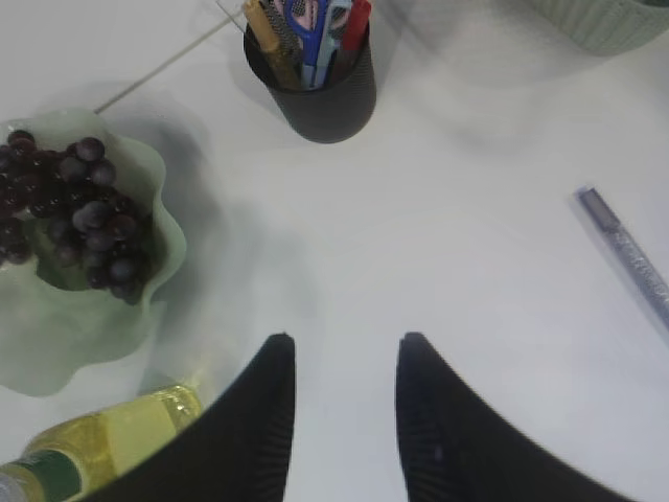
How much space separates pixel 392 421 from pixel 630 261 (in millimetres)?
212

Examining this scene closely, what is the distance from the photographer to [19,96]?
48.3 cm

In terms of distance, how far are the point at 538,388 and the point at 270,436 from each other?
342mm

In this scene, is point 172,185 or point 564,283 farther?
point 172,185

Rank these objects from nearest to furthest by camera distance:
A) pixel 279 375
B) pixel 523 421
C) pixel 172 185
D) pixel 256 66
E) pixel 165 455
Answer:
pixel 165 455, pixel 279 375, pixel 256 66, pixel 523 421, pixel 172 185

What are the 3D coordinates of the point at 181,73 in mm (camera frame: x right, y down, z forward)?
(-138, -143, 462)

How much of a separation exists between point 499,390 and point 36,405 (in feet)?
1.222

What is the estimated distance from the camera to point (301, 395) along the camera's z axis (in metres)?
0.402

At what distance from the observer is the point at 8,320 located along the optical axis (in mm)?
428

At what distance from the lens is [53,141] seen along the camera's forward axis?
407 millimetres

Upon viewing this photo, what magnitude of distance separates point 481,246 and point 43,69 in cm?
42.7

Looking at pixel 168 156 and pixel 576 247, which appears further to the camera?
pixel 168 156

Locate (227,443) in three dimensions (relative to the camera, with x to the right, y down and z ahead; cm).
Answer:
(-1.6, 3.0, 7.5)

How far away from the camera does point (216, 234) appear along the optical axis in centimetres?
43.3

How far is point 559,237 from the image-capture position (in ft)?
1.294

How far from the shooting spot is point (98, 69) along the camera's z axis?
475mm

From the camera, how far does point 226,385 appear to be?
0.412m
